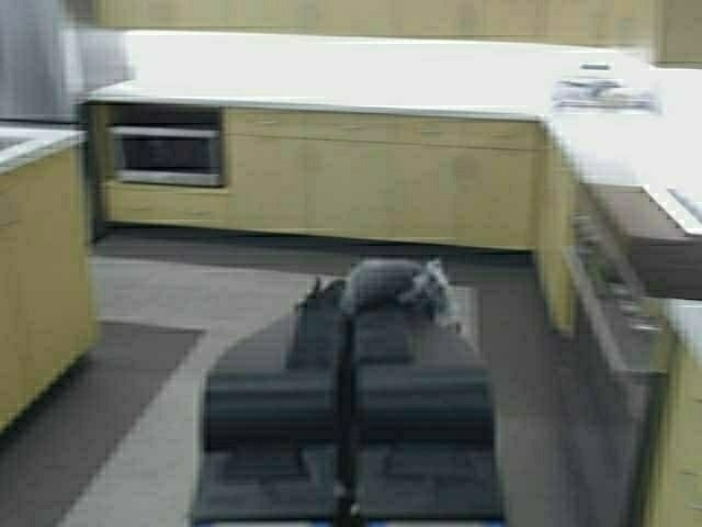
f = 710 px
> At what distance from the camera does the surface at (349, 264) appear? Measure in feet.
11.1 ft.
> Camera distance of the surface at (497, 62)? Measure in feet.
11.4 ft.
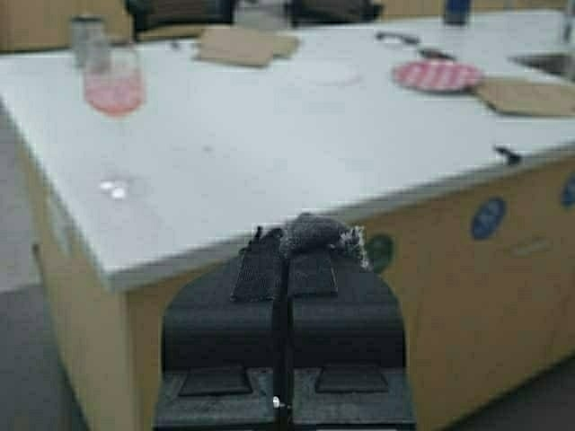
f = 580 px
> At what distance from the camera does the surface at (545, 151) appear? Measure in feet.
3.4 ft.
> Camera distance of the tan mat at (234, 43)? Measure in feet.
4.8 ft.
